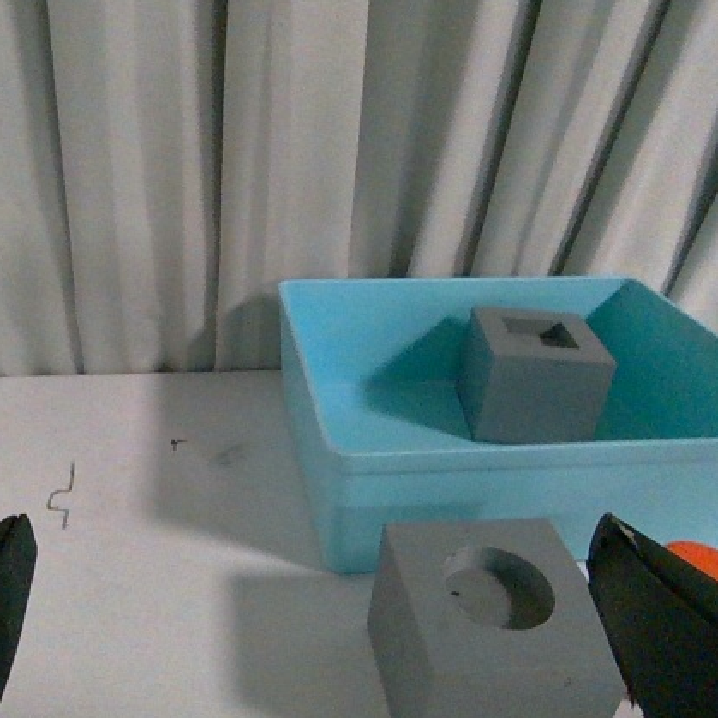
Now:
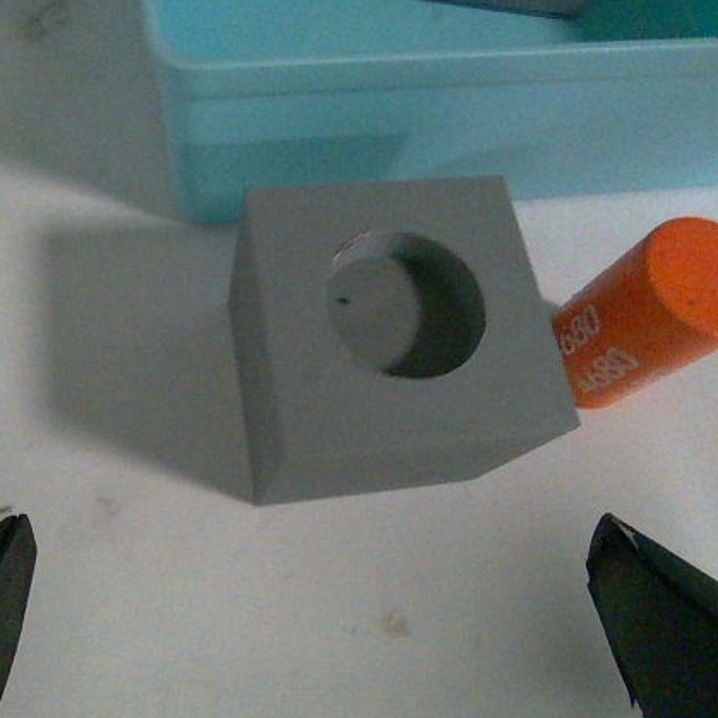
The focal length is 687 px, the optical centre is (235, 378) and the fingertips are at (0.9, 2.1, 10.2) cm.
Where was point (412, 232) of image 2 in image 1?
[494, 547]
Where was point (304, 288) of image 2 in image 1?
[430, 577]
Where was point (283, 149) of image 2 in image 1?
[404, 511]
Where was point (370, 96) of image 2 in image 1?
[459, 475]
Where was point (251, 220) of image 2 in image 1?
[389, 539]
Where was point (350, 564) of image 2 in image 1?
out of view
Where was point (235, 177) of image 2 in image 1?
[370, 532]
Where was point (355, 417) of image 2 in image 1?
[478, 650]
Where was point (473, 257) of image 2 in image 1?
[538, 561]
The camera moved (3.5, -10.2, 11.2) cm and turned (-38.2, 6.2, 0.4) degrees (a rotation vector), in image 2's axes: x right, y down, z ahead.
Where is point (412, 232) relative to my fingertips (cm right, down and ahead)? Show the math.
Same point in image 1: (494, 547)
Lens distortion: small
With the camera's turn undone = (494, 547) rotated by (38.2, -6.2, -0.4) degrees = (423, 67)
Parallax in y = 67 - 232 = -165 px
Pixels from centre = 67 - 378 = -311 px
Depth = (focal length * move down - pixels from centre * move ahead) / parallax = (687 * (-10.2) - (-311) * 11.2) / (-165) = (-7007.4 - (-3483.2)) / (-165) = -3524.2 / (-165) = 21.4 cm
Right of the camera = (x - centre x) * depth / focal length = (412 - 235) * 21.4 / 687 = 5.5 cm
Down from the camera = (y - centre y) * depth / focal length = (232 - 378) * 21.4 / 687 = -4.5 cm
Offset = (right, down, depth) - fingertips = (5.5, -4.5, 21.4) - (0.9, 2.1, 10.2) = (4.6, -6.6, 11.2) cm
If I closed now, would that point be between the fingertips? no
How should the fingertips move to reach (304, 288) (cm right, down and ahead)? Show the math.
Same point in image 1: (430, 577)
Lens distortion: small
With the camera's turn undone = (430, 577) rotated by (38.2, -6.2, -0.4) degrees = (354, 99)
Parallax in y = 99 - 288 = -189 px
Pixels from centre = 99 - 378 = -279 px
Depth = (focal length * move down - pixels from centre * move ahead) / parallax = (687 * (-10.2) - (-279) * 11.2) / (-189) = (-7007.4 - (-3124.8)) / (-189) = -3882.6 / (-189) = 20.5 cm
Right of the camera = (x - centre x) * depth / focal length = (304 - 235) * 20.5 / 687 = 2.1 cm
Down from the camera = (y - centre y) * depth / focal length = (288 - 378) * 20.5 / 687 = -2.7 cm
Offset = (right, down, depth) - fingertips = (2.1, -2.7, 20.5) - (0.9, 2.1, 10.2) = (1.2, -4.8, 10.3) cm
If I closed now, would that point be between the fingertips? no
